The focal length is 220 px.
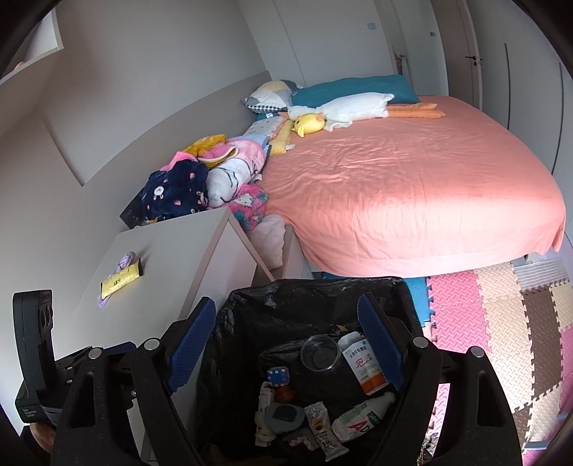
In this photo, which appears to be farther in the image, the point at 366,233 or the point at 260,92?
the point at 260,92

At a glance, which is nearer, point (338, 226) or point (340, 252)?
point (338, 226)

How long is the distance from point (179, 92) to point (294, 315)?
46.58 inches

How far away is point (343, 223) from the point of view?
30.94 inches

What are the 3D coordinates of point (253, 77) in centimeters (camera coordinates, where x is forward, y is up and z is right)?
(171.4, 161.2, -32.9)

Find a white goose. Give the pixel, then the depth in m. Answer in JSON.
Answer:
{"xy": [354, 107], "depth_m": 1.194}

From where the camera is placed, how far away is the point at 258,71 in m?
1.866

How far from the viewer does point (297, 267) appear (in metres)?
0.848

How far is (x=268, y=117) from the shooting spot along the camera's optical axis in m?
1.627

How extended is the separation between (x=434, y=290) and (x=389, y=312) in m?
0.775

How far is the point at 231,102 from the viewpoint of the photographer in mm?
1356

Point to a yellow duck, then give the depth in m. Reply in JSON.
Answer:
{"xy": [310, 124], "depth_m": 1.250}

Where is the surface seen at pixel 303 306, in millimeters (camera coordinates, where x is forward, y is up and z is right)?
(376, -115, 30)

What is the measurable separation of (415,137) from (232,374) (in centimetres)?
127.1

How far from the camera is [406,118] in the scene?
1.107m

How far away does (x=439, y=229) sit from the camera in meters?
0.682

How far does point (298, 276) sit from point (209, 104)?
114.9 centimetres

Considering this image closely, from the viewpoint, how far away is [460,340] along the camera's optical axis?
651mm

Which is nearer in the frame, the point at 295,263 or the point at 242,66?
the point at 295,263
